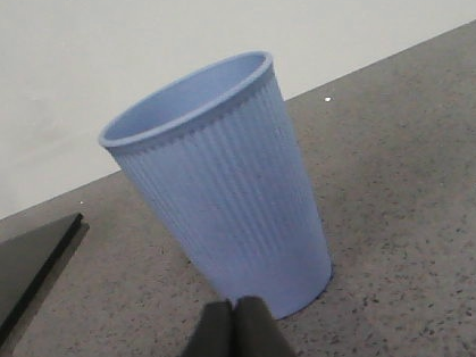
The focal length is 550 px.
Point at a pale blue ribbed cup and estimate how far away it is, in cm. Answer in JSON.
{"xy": [206, 147], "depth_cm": 21.0}
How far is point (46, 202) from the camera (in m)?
0.611
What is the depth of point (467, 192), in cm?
28.0
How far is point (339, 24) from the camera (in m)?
0.526
